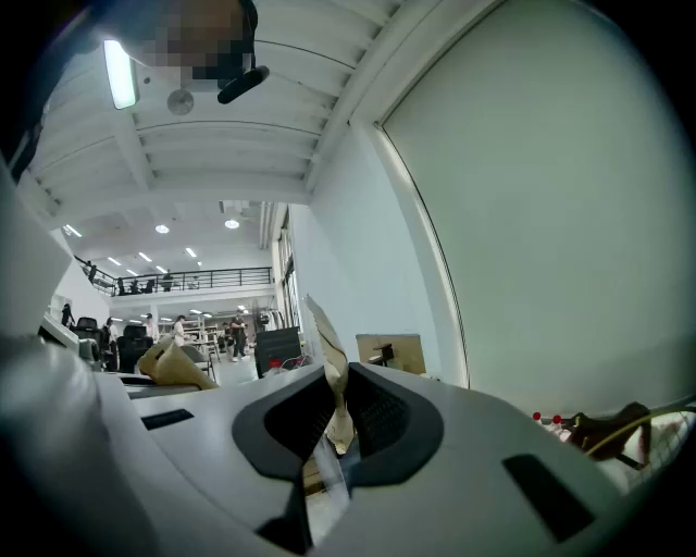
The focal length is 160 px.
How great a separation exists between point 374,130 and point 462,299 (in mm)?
1345

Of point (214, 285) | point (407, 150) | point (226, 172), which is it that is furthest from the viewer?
point (214, 285)

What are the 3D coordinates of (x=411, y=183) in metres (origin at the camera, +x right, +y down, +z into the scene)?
(0.405, -0.596, 0.896)

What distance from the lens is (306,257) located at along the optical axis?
232.8 centimetres

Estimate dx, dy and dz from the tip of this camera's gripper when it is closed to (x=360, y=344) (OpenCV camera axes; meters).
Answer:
(0.110, 0.421, 1.033)

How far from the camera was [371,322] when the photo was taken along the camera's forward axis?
1.060m

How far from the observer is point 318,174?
1.661 meters

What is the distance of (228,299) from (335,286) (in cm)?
631.8

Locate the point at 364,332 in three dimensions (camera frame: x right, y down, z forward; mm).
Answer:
(131, 378, 1126)

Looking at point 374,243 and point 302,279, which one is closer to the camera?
point 374,243

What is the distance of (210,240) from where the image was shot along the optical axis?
18.363ft

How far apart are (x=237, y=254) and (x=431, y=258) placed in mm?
7551

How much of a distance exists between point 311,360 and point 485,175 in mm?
1975

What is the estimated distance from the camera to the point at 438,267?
0.765 m

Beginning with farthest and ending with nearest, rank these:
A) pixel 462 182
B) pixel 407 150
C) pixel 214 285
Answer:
1. pixel 214 285
2. pixel 407 150
3. pixel 462 182

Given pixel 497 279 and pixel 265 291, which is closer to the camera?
pixel 497 279

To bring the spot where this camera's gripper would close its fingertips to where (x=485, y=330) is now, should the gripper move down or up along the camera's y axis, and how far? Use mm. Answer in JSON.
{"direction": "down", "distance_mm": 181}

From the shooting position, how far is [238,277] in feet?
20.317

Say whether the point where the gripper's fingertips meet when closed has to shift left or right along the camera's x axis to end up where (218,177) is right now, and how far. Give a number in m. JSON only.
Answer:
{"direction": "left", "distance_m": 1.386}

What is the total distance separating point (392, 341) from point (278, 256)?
6642 millimetres

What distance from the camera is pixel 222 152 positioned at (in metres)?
1.156

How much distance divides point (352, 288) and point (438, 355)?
0.772 meters

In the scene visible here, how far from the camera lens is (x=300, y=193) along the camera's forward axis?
1827 millimetres

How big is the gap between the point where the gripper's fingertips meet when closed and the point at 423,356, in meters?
0.734

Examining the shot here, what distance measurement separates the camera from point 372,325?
41.27 inches

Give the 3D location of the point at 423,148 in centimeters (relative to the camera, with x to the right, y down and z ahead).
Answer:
(46.6, -79.0, 78.2)

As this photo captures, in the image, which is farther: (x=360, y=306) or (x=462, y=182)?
(x=360, y=306)
